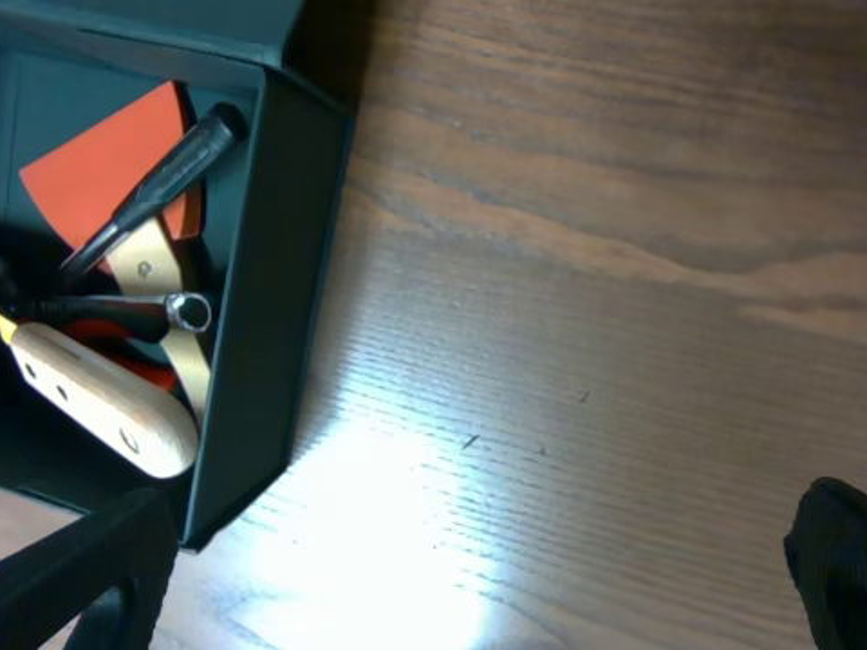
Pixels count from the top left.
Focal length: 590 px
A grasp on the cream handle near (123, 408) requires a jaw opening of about 3 centimetres.
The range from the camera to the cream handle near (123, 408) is 22 centimetres.
